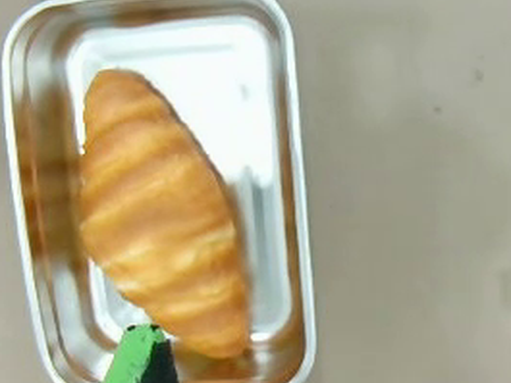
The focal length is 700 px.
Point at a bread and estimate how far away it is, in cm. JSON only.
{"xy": [161, 231], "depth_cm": 29.6}
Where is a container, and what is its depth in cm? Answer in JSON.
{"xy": [209, 39], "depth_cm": 32.7}
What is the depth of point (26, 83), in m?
0.286
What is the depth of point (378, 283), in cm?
35.0
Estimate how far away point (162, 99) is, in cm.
32.2
